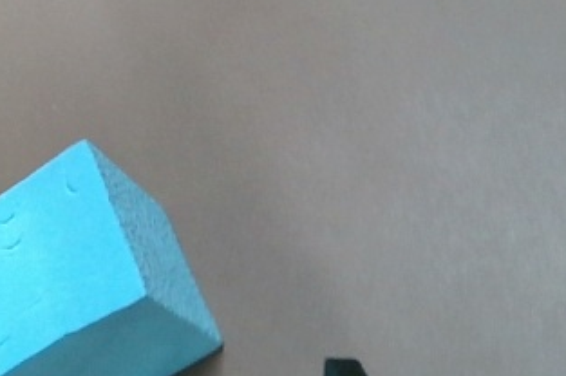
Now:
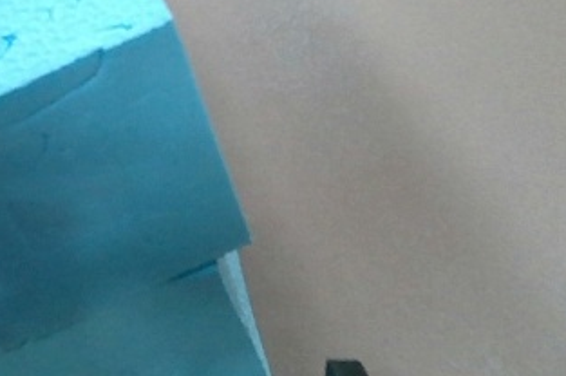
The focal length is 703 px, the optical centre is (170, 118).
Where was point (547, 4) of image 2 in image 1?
out of view
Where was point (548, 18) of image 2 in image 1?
out of view
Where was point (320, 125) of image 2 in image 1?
[231, 104]
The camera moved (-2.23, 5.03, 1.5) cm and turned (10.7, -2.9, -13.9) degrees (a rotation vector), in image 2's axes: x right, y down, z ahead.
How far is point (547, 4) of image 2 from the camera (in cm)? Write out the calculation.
Match in image 1: out of view, so can't triangulate
Depth ≈ 26.3 cm
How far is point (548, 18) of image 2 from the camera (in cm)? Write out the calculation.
Match in image 1: out of view, so can't triangulate
Depth ≈ 25.7 cm
